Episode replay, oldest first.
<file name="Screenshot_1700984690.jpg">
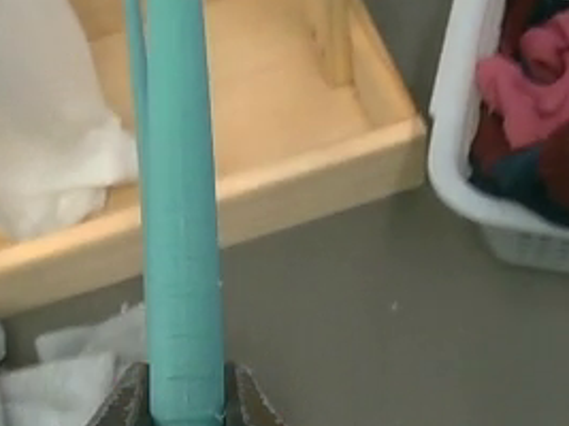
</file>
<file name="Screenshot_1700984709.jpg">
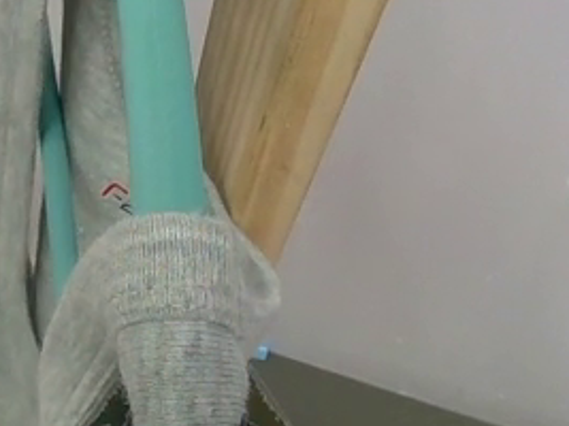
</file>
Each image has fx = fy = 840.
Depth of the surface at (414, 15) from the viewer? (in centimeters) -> around 40.7 cm
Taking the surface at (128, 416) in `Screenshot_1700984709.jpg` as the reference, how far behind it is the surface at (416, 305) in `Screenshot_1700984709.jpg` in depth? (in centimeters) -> around 46.4 cm
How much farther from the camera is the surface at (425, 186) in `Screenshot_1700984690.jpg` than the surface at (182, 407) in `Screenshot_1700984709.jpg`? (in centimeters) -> 44.6 cm
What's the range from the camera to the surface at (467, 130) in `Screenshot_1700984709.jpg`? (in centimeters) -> around 45.2 cm
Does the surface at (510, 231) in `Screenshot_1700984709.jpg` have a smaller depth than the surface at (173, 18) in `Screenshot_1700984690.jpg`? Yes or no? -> no
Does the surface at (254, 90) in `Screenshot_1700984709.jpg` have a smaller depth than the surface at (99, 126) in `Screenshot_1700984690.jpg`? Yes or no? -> yes
